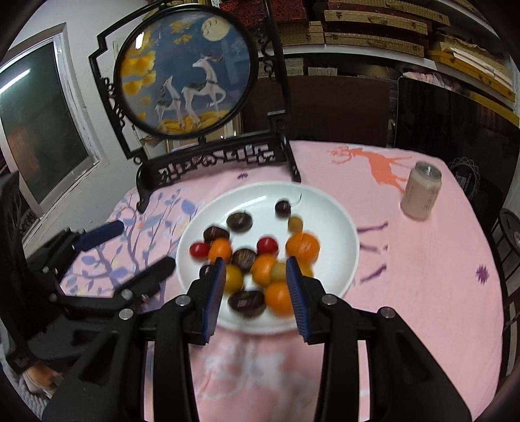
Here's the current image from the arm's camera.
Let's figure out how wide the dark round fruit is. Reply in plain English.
Side to side, the width of the dark round fruit is about 4.2 centimeters.
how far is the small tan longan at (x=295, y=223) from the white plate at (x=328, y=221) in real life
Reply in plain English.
The direct distance between the white plate and the small tan longan works out to 5.3 centimeters.
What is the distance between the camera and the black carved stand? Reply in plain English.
The z-distance from the camera to the black carved stand is 30.7 centimeters.
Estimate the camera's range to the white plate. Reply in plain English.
The white plate sits 29.2 centimeters from the camera.
